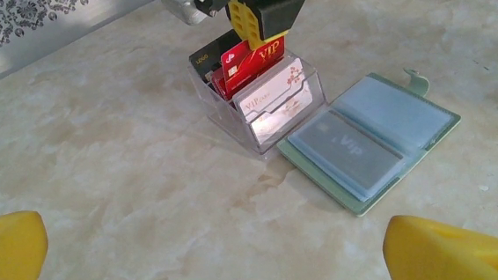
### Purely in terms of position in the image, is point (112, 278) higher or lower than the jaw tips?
lower

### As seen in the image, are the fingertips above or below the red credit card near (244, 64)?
below

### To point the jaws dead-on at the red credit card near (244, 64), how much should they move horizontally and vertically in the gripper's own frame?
0.030m right / 0.045m down

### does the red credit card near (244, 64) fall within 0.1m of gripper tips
no

